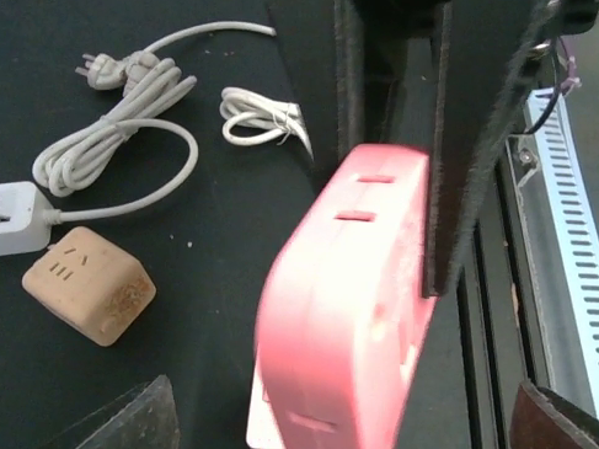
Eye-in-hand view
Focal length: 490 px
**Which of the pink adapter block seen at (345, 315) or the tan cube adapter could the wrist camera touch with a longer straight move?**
the tan cube adapter

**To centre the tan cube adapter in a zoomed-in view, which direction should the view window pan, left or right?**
left

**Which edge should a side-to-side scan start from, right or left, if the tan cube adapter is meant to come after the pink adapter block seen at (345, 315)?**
right

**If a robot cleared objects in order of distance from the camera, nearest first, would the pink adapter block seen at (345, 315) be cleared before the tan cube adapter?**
yes

